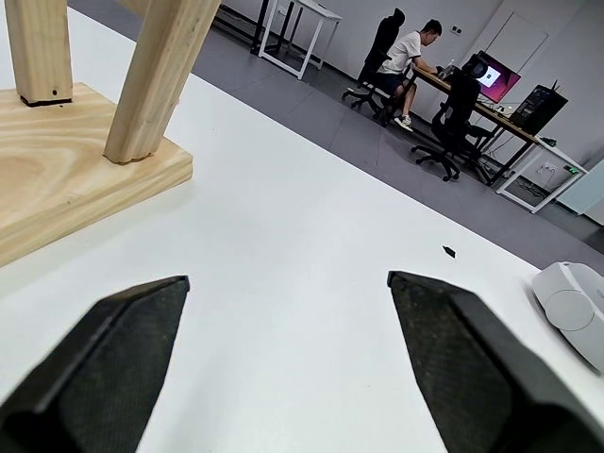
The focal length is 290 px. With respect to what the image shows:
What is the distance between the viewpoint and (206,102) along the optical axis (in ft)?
1.36

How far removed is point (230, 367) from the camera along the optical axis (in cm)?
18.2

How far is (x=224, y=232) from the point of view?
0.856 feet

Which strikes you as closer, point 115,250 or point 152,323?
point 152,323

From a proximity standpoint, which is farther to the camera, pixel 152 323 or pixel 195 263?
pixel 195 263

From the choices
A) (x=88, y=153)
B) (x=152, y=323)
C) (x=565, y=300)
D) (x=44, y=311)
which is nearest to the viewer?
(x=152, y=323)

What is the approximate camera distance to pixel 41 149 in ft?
0.69

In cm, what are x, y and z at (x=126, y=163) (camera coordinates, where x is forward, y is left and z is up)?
(23.5, 13.9, 7.2)

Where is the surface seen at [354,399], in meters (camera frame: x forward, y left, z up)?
(0.199, -0.040, -0.102)

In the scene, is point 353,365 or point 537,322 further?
point 537,322

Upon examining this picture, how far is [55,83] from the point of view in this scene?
0.23m

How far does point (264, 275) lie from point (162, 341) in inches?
6.45

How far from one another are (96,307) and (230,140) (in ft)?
1.14

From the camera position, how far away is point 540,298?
1.301 feet

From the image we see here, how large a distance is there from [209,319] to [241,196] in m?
0.15

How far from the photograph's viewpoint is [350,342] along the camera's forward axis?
23.2 cm

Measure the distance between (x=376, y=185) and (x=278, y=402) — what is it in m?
0.37

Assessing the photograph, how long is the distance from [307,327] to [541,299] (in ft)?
1.21

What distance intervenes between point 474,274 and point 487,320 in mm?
381

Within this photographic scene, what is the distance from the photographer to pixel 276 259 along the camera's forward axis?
0.867ft

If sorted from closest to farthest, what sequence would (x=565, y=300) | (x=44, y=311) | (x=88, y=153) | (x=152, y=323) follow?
(x=152, y=323) → (x=44, y=311) → (x=88, y=153) → (x=565, y=300)

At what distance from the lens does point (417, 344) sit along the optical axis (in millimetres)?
82

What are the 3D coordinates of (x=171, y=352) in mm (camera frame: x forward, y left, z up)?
(89, 39, -31)
